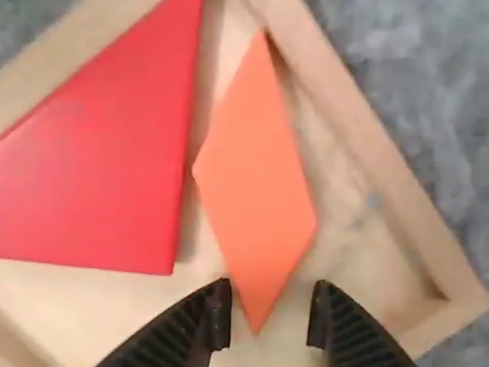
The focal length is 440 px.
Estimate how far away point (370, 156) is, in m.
0.11
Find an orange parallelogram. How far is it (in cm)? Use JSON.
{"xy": [255, 205], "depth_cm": 11.1}
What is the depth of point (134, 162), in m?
0.11
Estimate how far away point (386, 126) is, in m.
0.12
